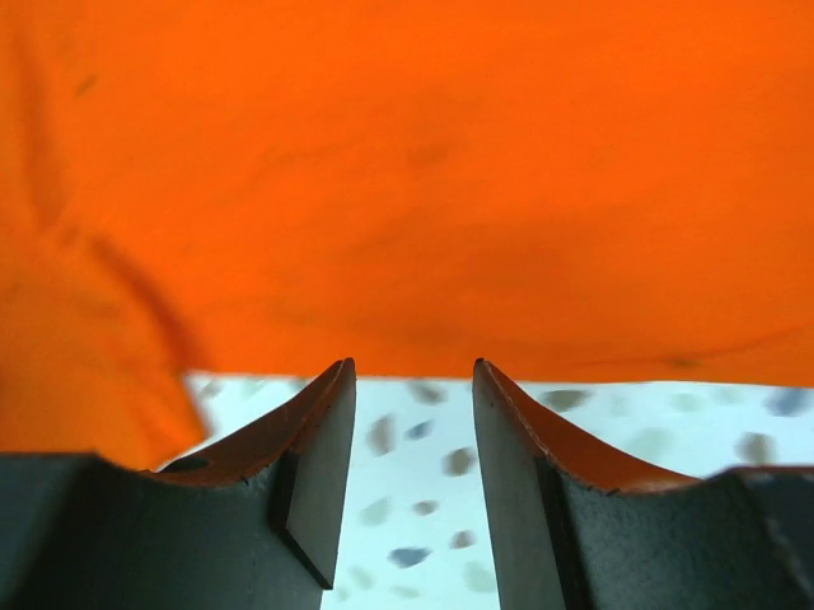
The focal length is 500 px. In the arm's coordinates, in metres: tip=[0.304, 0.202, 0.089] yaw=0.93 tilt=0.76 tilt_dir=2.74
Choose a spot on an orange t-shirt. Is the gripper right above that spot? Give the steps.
Orange t-shirt: at (561, 191)
Where the gripper would land: (452, 329)
Error right in the image ≈ 0.045 m
Error up in the image ≈ 0.058 m
Image right, in the arm's axes = (cos(yaw), sin(yaw)) = (cos(0.93), sin(0.93)) = (0.598, 0.802)
Image up, in the arm's axes = (-sin(yaw), cos(yaw)) = (-0.802, 0.598)
Move = error right × image right + error up × image up = 0.045 × (0.598, 0.802) + 0.058 × (-0.802, 0.598) = (-0.020, 0.071) m
New position = tip + move = (0.304, 0.202) + (-0.020, 0.071) = (0.284, 0.273) m
Length of the move = √((-0.020)² + 0.071²) = 0.074 m
Lined up (within 0.02 m)? 0.074 ≥ 0.02, so no
